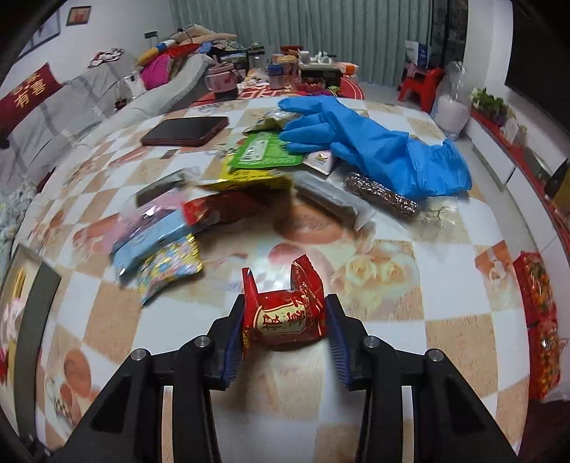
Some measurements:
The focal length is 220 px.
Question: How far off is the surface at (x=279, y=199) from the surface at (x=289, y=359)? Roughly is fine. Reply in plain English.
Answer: The vector from the surface at (x=289, y=359) to the surface at (x=279, y=199) has a length of 125 millimetres.

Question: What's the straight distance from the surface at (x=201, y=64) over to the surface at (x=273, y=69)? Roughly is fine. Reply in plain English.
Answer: Between the surface at (x=201, y=64) and the surface at (x=273, y=69), the distance is 1316 millimetres.

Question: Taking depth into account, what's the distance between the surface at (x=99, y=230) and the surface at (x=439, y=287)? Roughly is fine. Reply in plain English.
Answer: Straight-line distance, the surface at (x=99, y=230) to the surface at (x=439, y=287): 328 millimetres.

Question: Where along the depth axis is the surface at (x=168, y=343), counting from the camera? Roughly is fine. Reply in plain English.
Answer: The z-distance from the camera to the surface at (x=168, y=343) is 117 millimetres.

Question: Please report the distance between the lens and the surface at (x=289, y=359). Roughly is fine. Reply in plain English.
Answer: The camera is separated from the surface at (x=289, y=359) by 111 millimetres.

